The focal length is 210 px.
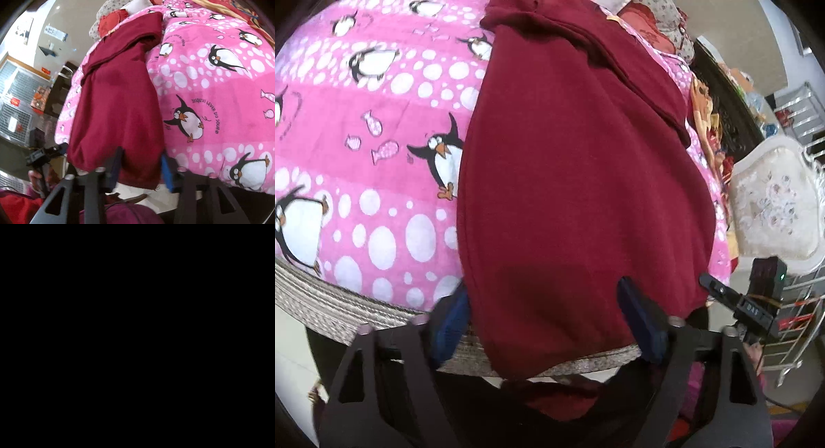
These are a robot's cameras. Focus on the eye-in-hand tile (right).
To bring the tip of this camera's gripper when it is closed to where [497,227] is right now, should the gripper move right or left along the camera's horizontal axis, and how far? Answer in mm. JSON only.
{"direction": "left", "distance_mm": 28}

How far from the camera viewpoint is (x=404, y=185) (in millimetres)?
101

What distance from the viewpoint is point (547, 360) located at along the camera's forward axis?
11.5 cm

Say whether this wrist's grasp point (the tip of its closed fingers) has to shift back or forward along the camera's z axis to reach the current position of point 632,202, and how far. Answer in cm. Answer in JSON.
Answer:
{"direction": "forward", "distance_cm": 2.7}

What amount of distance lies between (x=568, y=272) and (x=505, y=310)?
0.045 m

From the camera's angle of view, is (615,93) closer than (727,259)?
Yes

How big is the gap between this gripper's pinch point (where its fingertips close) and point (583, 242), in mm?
35

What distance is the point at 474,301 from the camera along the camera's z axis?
10.0 centimetres

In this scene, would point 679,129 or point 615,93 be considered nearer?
point 615,93

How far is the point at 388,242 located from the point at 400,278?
0.020 metres

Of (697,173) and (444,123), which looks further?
(697,173)

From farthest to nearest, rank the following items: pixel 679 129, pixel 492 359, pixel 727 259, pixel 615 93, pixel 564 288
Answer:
pixel 727 259 → pixel 679 129 → pixel 615 93 → pixel 564 288 → pixel 492 359

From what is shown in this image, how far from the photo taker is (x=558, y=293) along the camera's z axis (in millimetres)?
124

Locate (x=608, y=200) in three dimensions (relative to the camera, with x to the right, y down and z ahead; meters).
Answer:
(0.046, -0.018, 0.153)

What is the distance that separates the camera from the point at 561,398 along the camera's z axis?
208 millimetres

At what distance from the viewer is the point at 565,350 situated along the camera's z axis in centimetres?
12.2

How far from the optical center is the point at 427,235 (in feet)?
0.338

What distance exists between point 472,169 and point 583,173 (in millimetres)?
78

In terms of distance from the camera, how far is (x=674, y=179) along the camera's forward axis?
0.742 ft

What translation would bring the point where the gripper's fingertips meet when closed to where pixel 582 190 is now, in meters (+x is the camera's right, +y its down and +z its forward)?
(0.025, -0.059, 0.017)

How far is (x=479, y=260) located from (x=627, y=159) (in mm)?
137

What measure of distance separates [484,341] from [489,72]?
19.9 centimetres

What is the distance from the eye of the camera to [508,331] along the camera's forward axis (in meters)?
0.107

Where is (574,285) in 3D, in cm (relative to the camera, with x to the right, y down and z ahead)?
(1.7, 3.8, 12.9)

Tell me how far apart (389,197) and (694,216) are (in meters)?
0.321

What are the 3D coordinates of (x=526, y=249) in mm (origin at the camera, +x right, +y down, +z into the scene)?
(-12, 13, 123)

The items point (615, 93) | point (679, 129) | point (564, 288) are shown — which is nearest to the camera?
point (564, 288)
